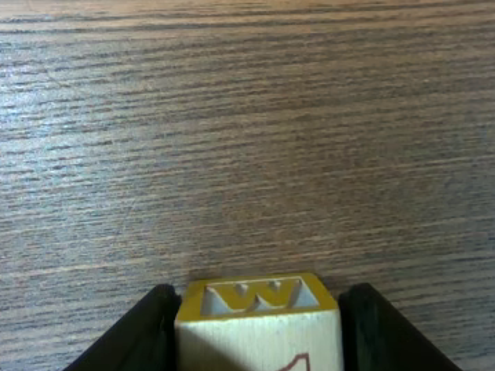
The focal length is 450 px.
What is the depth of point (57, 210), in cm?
10.7
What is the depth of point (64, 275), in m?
0.11
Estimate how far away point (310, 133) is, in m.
0.11
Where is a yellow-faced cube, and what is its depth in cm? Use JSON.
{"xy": [258, 322], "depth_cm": 7.9}
